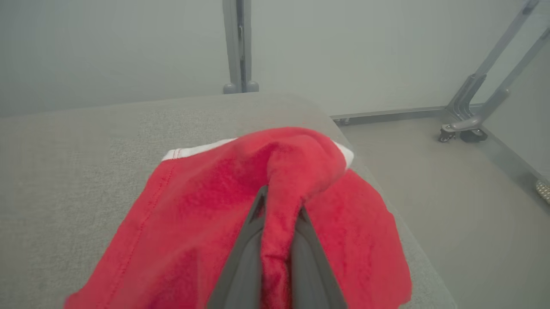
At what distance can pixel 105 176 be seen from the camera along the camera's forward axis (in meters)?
0.238

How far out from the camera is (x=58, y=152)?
10.23 inches

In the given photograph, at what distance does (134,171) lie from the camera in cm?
24.6

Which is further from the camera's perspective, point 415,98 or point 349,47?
point 415,98

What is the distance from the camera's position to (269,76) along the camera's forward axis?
653 millimetres

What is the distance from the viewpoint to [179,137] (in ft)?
0.958

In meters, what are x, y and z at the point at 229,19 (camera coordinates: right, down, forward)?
(-0.113, -0.380, 0.517)

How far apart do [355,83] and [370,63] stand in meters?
0.074

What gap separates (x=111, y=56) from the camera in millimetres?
514

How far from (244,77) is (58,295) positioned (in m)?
0.617

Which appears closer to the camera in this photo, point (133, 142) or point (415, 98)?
point (133, 142)

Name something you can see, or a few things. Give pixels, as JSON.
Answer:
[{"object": "pale floor", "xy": [464, 193]}]

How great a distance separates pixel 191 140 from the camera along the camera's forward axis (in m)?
0.289

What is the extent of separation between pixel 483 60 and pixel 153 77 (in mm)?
1126

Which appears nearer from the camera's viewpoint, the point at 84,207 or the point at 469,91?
the point at 84,207

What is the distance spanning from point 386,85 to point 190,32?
25.94 inches

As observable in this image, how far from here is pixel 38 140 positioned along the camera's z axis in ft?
0.897

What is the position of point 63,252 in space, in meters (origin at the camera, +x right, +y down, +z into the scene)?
(-0.190, 0.072, 0.182)
